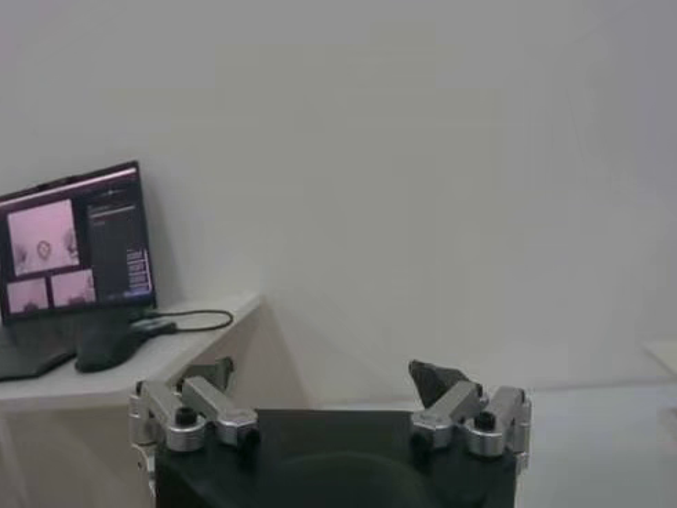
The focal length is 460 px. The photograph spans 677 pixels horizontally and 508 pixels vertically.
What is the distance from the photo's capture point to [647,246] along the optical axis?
0.63 m

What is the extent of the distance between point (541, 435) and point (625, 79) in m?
0.47

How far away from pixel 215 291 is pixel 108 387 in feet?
1.12

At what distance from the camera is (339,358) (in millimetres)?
740

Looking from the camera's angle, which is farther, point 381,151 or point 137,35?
point 137,35

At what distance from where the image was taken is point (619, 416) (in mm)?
581

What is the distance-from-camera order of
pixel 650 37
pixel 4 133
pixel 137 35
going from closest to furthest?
pixel 650 37, pixel 137 35, pixel 4 133

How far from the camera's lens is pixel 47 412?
0.90 m

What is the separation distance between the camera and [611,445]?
1.753ft

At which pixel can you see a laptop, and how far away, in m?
[69, 261], 0.792 m

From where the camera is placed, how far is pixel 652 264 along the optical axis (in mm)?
631

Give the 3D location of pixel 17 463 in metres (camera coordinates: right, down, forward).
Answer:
(-0.695, 0.452, 0.921)

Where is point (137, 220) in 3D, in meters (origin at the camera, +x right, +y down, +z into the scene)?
(-0.347, -0.058, 0.756)

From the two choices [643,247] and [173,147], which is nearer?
[643,247]

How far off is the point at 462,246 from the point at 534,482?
0.31m

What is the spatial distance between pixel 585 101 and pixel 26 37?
94.3 centimetres

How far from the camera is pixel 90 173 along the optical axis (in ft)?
2.54

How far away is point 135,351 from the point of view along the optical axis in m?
0.55
